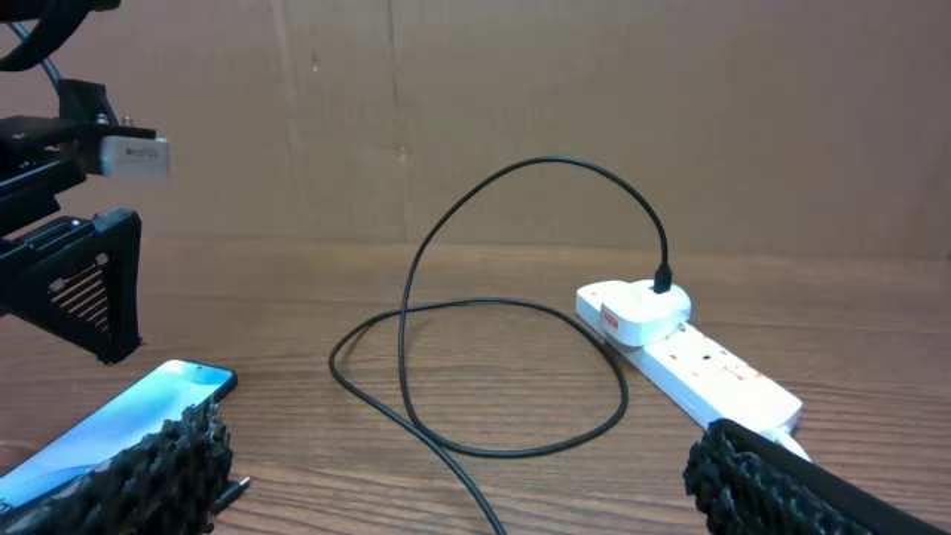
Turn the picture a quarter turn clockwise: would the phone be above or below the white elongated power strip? Above.
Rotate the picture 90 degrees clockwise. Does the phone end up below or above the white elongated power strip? Above.
